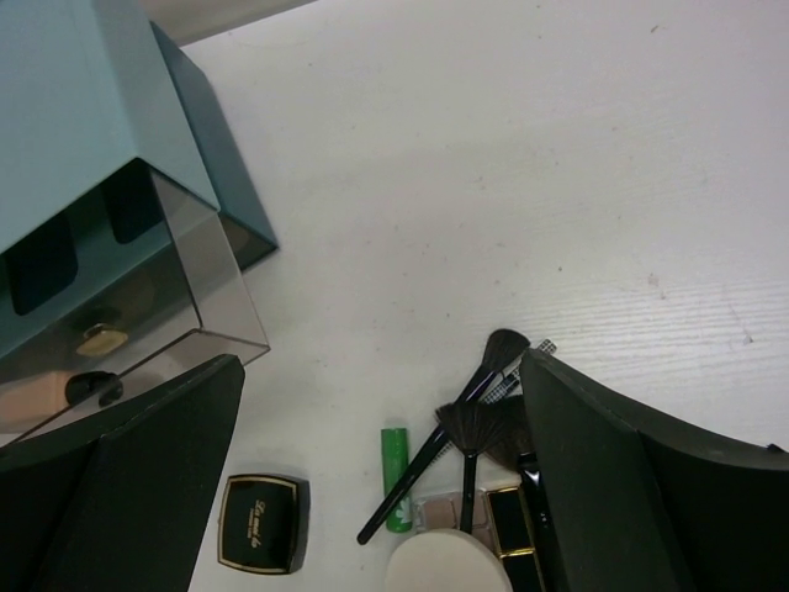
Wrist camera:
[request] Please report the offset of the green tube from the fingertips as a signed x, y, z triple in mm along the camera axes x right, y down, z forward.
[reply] (2, 78, 191)
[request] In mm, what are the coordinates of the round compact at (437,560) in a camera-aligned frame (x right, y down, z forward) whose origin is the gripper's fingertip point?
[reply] (30, 144, 155)
